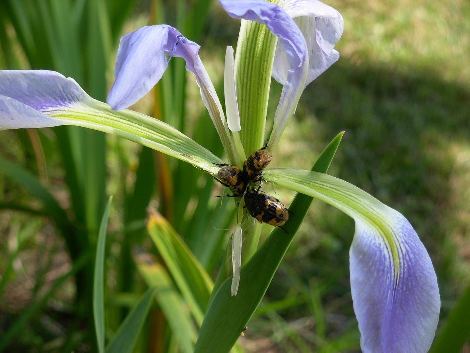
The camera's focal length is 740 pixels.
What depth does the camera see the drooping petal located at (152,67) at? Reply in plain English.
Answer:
It's about 181 mm away.
